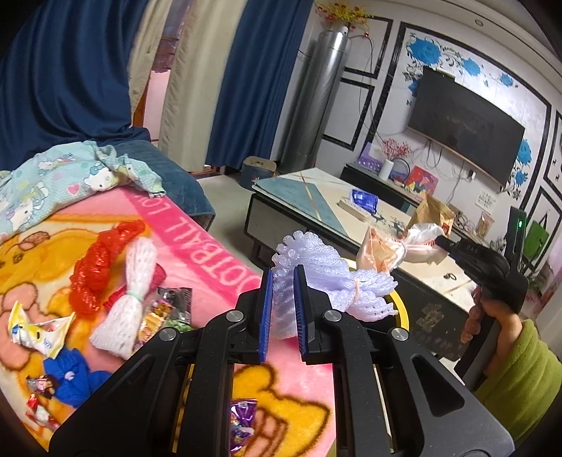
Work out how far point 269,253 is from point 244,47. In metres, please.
About 1.61 metres.
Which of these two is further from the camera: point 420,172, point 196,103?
Point 420,172.
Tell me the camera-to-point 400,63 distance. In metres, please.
About 1.58 metres.
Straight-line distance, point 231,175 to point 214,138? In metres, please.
About 0.48 metres.
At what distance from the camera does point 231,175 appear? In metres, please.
About 2.09 metres.
